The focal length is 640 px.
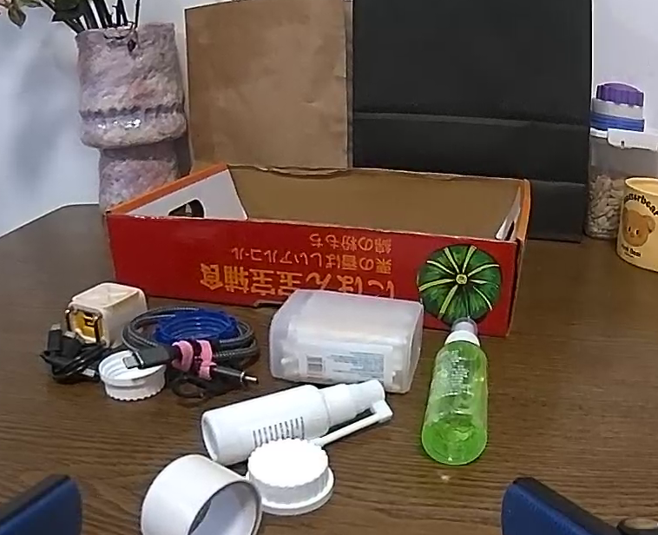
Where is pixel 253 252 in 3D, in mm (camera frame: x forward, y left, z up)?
(481, 57, 12)

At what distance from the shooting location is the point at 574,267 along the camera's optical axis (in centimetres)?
59.0

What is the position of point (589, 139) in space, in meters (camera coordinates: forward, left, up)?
(0.639, -0.277, 0.140)

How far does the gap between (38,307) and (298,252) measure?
236 millimetres

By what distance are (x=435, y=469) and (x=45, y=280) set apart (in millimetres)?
437

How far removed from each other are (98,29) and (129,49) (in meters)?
0.046

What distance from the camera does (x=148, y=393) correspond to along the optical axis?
0.371m

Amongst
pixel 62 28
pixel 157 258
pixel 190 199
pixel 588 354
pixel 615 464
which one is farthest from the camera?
pixel 62 28

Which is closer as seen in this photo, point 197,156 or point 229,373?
point 229,373

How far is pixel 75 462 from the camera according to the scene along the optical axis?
0.307 m

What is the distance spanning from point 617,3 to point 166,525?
0.753 meters

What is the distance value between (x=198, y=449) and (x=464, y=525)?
0.467ft

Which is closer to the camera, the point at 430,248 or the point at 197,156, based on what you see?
the point at 430,248

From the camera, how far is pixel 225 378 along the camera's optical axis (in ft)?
1.228

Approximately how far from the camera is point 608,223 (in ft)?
2.205

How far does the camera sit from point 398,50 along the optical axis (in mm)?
658

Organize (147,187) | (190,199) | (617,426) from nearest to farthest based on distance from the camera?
(617,426), (190,199), (147,187)

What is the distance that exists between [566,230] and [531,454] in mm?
410

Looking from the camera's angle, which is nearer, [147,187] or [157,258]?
[157,258]

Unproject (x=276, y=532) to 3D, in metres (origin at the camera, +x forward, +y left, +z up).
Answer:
(0.263, 0.022, -0.114)

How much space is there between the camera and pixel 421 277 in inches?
17.63

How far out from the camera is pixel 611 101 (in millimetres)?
632

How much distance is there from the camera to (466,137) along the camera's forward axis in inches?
26.28
